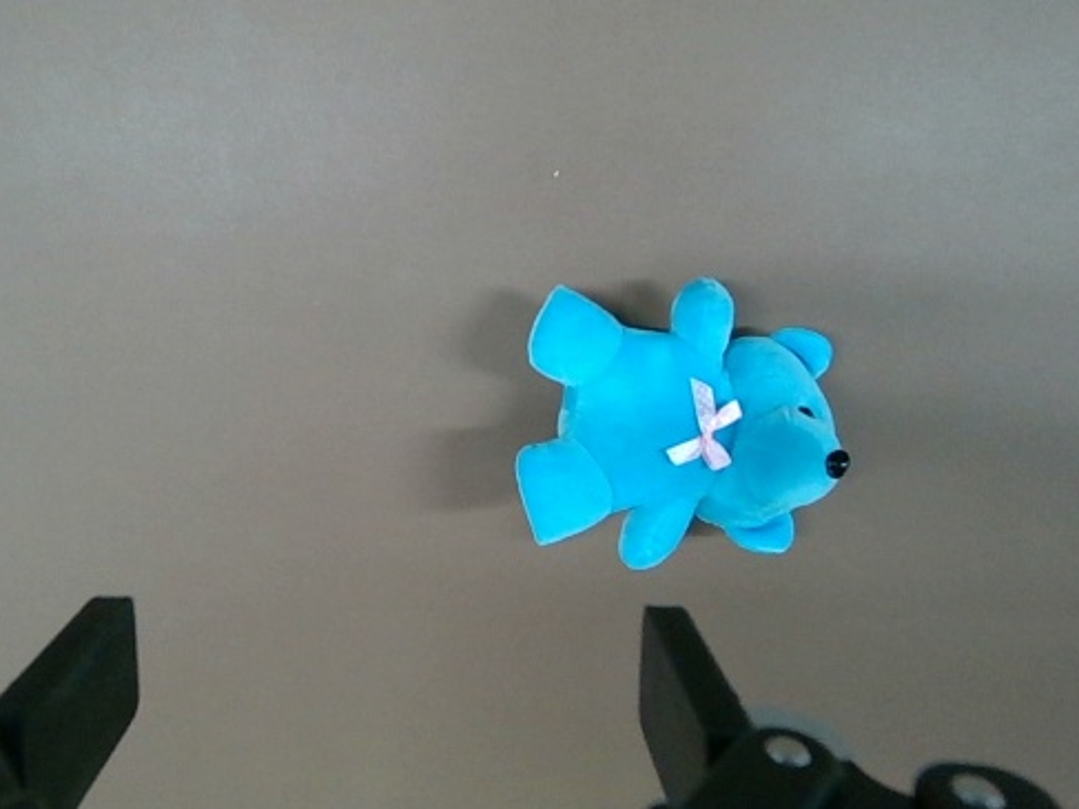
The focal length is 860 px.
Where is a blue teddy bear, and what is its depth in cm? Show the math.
Location: (668, 431)
Opposite edges: (556, 430), (832, 413)
Apparent span = √((832 - 556)² + (430 - 413)²) = 277 px
Real span ≈ 16.5 cm
Distance from the camera = focal length × real span / apparent span = 860 × 16.5 / 277 = 51.2 cm
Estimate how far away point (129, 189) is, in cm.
54.1
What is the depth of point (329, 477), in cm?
56.9
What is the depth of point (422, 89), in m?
0.524
